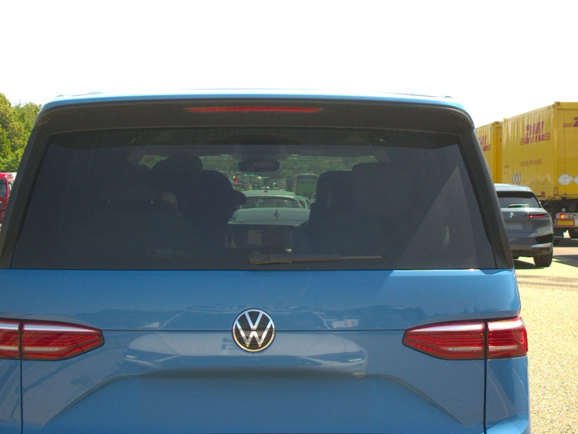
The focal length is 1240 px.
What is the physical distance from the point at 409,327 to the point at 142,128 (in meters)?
1.03

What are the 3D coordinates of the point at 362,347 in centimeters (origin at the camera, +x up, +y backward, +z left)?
(-39, -378, -22)

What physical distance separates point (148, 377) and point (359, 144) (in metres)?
0.97

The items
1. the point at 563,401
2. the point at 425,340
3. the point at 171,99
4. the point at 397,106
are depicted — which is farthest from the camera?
the point at 563,401

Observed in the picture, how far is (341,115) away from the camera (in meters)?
3.78

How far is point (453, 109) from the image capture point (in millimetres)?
4043

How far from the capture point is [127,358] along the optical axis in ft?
12.4

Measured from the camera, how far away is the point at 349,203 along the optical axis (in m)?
3.90

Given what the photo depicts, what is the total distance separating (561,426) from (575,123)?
2767cm

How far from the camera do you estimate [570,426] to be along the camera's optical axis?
814cm

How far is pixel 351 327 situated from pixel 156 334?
60 centimetres

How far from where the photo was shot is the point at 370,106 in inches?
154

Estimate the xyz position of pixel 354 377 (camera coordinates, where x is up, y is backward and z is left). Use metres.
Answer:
(-0.48, -3.76, -0.20)

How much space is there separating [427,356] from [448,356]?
0.09 meters

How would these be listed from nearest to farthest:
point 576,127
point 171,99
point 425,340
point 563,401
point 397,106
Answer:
point 425,340 → point 171,99 → point 397,106 → point 563,401 → point 576,127

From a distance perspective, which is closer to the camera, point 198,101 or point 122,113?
point 122,113

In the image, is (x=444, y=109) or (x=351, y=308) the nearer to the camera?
(x=351, y=308)

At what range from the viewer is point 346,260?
12.4 feet

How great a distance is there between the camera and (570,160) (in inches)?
1372

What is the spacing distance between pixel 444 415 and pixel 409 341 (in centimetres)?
25

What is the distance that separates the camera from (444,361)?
12.4 ft

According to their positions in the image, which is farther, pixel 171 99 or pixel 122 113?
pixel 171 99

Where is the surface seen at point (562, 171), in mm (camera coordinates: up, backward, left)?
(1266, -35149, -7758)
